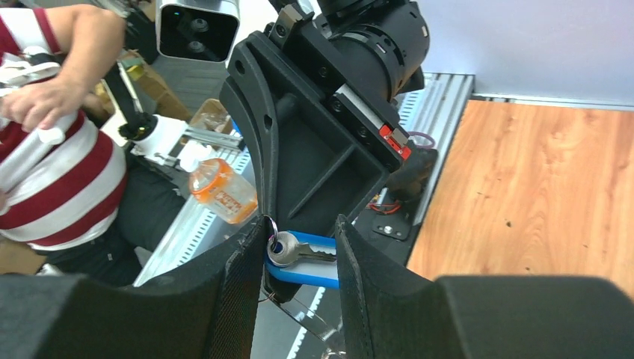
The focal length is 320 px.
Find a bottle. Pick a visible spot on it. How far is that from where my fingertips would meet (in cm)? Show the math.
Where the fingertips would meet: pixel (301, 220), depth ≈ 14.9 cm
Bottle: pixel (220, 188), depth ≈ 64.8 cm
Forward = object depth − fingertip depth = 64.8 − 14.9 = 49.9 cm
Right of the fingertips ≈ -18.1 cm
Down from the fingertips ≈ 0.3 cm
Total distance = √(forward² + right² + down²) = √(49.9² + (-18.1)² + 0.3²) = 53.1 cm
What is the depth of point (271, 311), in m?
0.61
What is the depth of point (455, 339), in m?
0.03
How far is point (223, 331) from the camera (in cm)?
7.2
